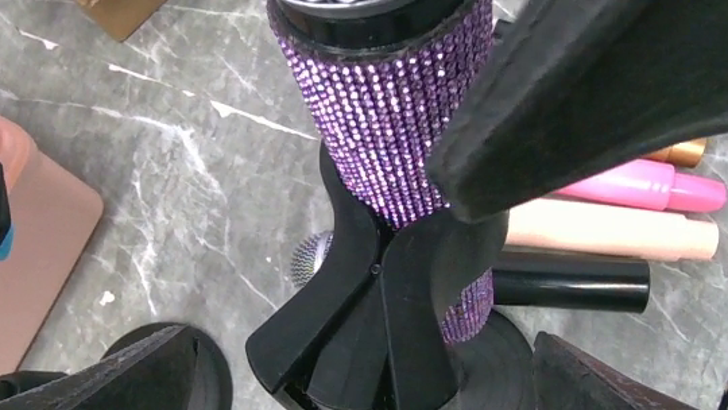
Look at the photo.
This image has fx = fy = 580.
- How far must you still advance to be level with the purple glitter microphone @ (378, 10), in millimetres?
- 6 millimeters
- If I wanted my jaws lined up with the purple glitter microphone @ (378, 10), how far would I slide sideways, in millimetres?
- 5 millimeters right
